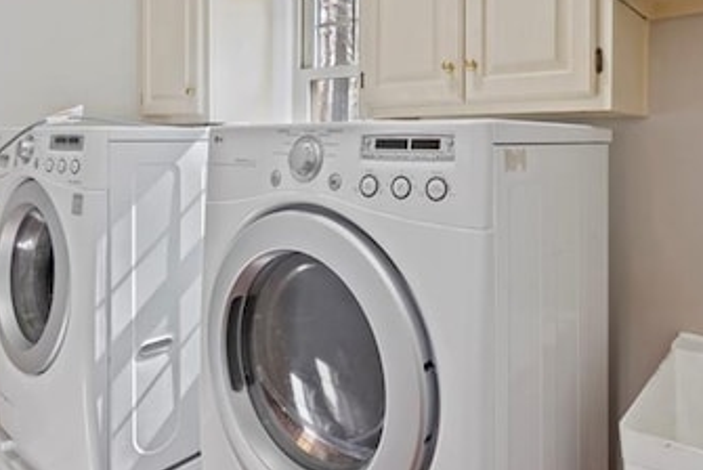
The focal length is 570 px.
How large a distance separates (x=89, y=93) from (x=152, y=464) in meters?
1.46

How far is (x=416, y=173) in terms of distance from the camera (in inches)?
38.1

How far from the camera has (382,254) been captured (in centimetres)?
103

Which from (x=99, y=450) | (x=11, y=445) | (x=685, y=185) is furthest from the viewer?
(x=11, y=445)

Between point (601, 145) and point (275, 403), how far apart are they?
946mm

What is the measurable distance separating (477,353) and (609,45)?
2.44ft

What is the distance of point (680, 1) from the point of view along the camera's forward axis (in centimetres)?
118

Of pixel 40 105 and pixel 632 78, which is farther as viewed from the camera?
pixel 40 105

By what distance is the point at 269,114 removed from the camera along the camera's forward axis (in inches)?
99.1

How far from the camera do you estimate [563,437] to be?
3.96 ft

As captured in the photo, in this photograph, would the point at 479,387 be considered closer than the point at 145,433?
Yes

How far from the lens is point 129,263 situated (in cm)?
162

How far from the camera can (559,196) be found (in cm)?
112

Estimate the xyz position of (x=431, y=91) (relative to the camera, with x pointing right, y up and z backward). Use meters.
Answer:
(0.22, 0.39, -1.49)

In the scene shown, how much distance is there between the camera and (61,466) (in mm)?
1736

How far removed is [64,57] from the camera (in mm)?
2351

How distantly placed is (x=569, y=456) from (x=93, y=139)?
135 centimetres

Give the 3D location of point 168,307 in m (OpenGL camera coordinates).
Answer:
(-0.48, -0.18, -1.73)

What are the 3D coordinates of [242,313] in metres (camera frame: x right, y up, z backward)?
(-0.22, -0.16, -1.31)

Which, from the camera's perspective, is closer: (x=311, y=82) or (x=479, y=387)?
(x=479, y=387)

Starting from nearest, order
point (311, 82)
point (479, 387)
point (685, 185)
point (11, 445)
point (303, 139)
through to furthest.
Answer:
point (479, 387)
point (303, 139)
point (685, 185)
point (11, 445)
point (311, 82)

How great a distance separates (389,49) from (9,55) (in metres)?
1.49

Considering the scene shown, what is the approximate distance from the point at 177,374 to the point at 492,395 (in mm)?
1082
